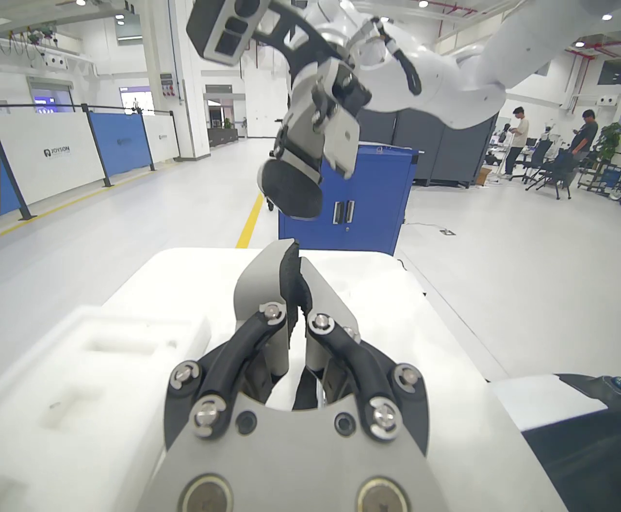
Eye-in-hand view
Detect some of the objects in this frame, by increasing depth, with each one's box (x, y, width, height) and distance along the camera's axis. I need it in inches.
1. white foam tray: [0, 307, 211, 205]; 8.5 in
2. blue metal cabinet: [279, 144, 139, 111]; 44.2 in
3. blue partition panel: [90, 113, 61, 63]; 145.4 in
4. dark gray cabinet: [358, 109, 139, 77]; 146.7 in
5. black office chair: [509, 140, 44, 44]; 168.3 in
6. cardboard box: [476, 166, 16, 20]; 168.7 in
7. white partition panel: [144, 114, 36, 49]; 185.2 in
8. dark gray cabinet: [208, 128, 30, 19]; 249.2 in

